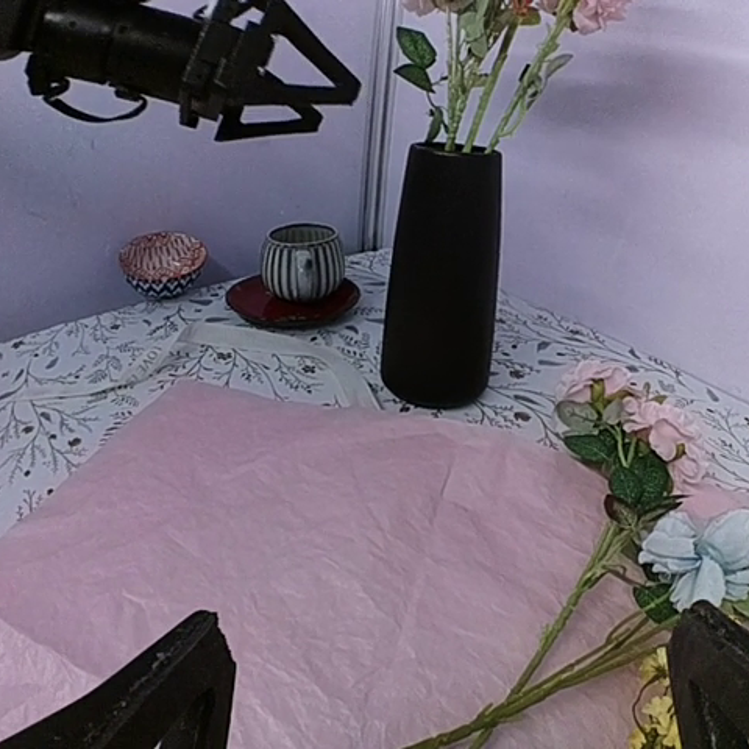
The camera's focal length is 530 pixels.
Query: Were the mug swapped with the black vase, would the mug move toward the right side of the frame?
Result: yes
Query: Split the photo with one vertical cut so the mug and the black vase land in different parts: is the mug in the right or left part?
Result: left
